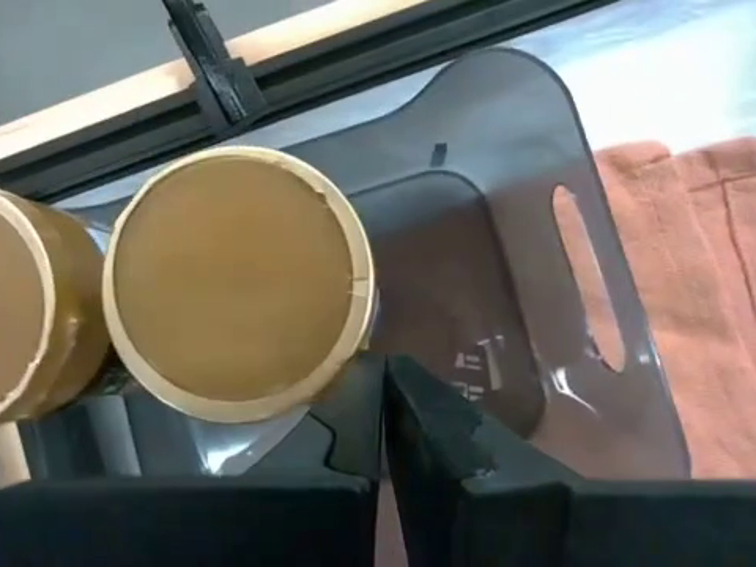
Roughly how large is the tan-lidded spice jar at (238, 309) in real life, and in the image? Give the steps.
Actual size ≈ 5.6 cm
Opposite edges: (238, 147), (238, 421)
Size in the image = 421 − 147 = 274 px
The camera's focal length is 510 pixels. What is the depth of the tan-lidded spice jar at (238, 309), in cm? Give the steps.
Depth = focal length × actual size / size in the image = 510 × 5.6 / 274 = 10.4 cm
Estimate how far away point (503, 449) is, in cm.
6.4
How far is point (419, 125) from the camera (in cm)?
22.4
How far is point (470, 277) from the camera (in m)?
0.214
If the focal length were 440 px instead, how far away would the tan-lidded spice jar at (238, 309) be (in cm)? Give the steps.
Depth = focal length × actual size / size in the image = 440 × 5.6 / 274 = 9.0 cm
